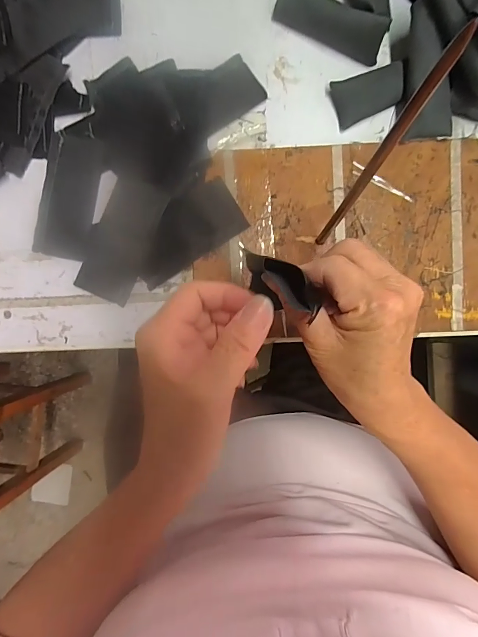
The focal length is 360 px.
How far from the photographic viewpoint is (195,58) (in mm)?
345

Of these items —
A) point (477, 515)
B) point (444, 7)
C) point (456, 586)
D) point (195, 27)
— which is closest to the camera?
point (456, 586)

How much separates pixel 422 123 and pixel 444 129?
0.072ft

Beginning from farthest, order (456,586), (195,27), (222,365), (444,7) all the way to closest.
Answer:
(195,27) → (444,7) → (456,586) → (222,365)

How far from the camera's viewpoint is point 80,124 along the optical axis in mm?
349

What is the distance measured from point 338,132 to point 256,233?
129mm

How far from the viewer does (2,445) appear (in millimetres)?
1110

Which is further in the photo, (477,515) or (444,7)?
(444,7)

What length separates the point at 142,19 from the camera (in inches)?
13.65

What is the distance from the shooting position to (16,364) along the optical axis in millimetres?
1143

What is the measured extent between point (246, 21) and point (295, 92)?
83 millimetres

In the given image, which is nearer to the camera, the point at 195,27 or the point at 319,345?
the point at 319,345

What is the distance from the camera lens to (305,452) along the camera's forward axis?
0.313 meters

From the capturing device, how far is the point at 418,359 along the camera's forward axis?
0.983 meters

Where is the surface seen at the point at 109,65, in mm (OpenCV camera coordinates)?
(-124, -244, 345)

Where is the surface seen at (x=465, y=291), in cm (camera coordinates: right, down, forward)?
(21.0, -2.5, 33.2)

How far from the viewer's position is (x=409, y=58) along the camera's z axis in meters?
0.320

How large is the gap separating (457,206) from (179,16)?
322 mm

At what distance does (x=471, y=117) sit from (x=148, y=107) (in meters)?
0.305

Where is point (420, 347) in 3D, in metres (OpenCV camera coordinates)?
(0.489, 0.079, 0.967)

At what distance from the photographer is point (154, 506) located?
185 millimetres

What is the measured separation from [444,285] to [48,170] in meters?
0.393

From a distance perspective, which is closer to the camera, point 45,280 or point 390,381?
point 390,381
